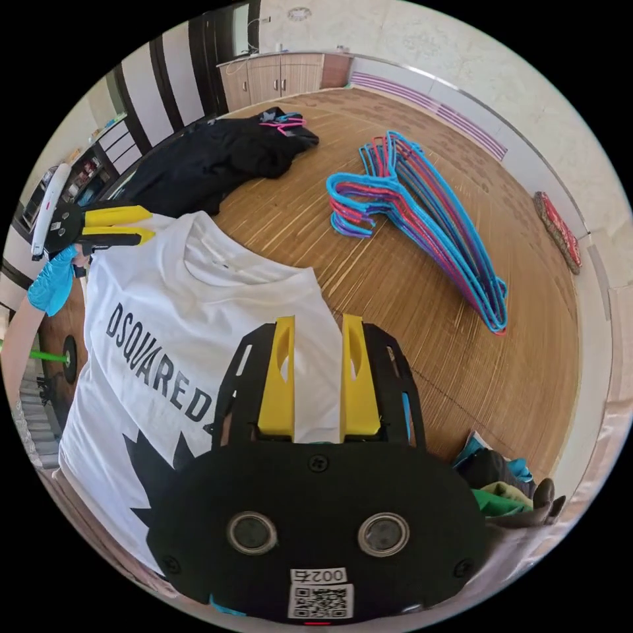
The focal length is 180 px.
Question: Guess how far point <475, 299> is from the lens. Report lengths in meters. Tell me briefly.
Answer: Measured from the camera, point <475, 299> is 0.21 m away.

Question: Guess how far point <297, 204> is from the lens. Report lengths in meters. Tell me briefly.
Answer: Measured from the camera, point <297, 204> is 0.29 m away.

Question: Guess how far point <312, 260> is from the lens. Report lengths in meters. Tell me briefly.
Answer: Measured from the camera, point <312, 260> is 0.27 m away.

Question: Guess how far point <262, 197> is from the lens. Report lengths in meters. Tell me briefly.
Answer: Measured from the camera, point <262, 197> is 0.29 m away.

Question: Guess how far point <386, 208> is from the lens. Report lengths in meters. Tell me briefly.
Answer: Measured from the camera, point <386, 208> is 0.28 m away.

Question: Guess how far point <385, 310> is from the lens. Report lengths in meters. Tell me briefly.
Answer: Measured from the camera, point <385, 310> is 0.26 m away.

